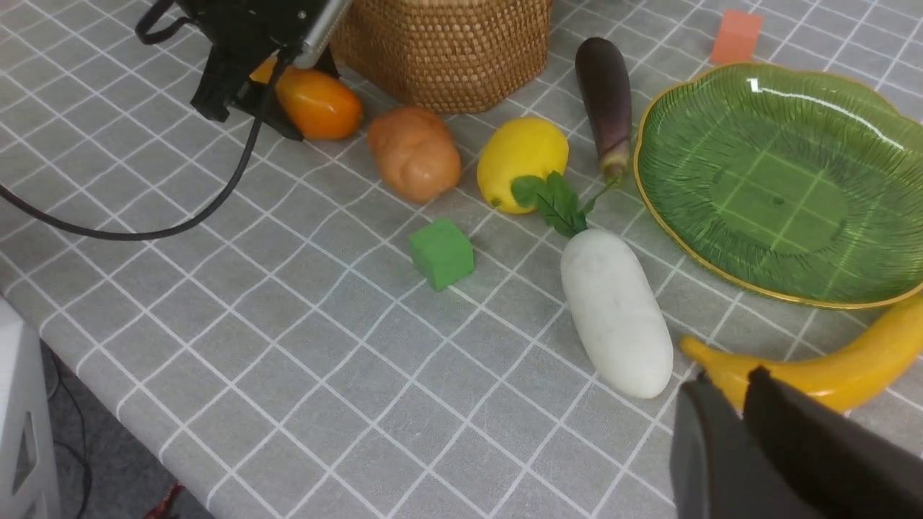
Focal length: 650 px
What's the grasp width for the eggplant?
3.8 centimetres
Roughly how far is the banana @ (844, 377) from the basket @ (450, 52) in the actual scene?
37.4 centimetres
